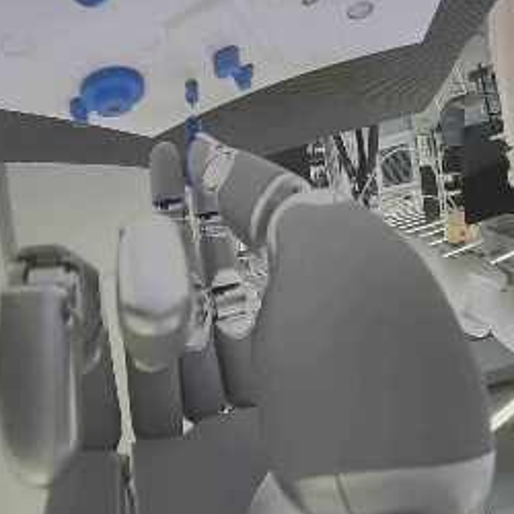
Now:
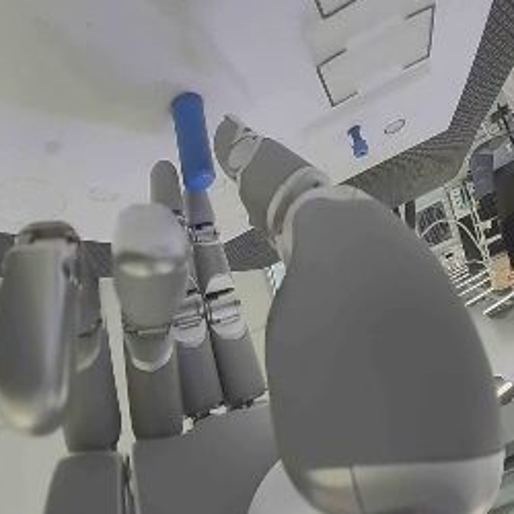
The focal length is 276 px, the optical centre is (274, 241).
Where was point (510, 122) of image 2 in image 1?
[488, 83]
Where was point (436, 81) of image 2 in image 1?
out of view
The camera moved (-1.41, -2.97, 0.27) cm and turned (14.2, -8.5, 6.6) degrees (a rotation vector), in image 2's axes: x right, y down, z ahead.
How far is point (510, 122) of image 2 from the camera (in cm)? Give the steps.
Same point in image 1: (488, 83)
Lens distortion: too large to triangulate
Depth ~ 147.4 cm
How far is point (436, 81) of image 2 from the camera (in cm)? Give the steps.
Same point in image 1: out of view, so can't triangulate
Depth ~ 19.9 cm
